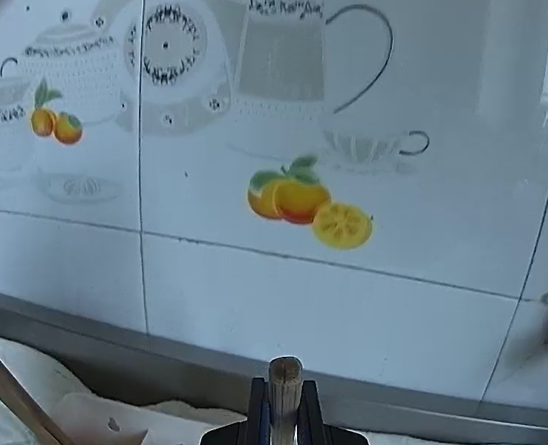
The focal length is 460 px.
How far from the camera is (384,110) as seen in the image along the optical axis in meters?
0.317

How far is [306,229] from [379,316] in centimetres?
9.5

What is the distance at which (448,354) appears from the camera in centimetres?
36.2

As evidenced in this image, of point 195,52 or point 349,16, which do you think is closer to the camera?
point 349,16

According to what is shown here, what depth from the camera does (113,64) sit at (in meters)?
0.356

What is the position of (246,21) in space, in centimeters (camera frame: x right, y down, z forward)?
(-2.1, -15.2, 32.1)

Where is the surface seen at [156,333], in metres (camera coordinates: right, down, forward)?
(-0.118, 0.109, 0.435)

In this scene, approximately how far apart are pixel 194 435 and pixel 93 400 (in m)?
0.081

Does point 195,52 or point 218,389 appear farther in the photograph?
point 218,389

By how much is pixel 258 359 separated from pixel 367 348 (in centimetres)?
10.3

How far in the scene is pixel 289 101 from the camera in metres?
0.333

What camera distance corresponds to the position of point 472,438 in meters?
0.351

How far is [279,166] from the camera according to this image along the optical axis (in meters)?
0.350

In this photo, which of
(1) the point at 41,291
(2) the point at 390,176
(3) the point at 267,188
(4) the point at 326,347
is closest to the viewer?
(2) the point at 390,176

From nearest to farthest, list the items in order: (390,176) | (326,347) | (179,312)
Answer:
(390,176), (326,347), (179,312)

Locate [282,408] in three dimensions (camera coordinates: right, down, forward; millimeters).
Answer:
(2, 46, 107)

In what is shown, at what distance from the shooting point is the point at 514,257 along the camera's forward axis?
1.057ft

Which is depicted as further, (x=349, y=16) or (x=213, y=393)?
(x=213, y=393)

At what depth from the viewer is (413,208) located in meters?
0.333

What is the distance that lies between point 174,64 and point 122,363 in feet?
0.952

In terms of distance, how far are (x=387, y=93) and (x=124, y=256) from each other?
27.3 centimetres

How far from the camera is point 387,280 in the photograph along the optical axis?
0.357m

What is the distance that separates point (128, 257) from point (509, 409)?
0.384 metres
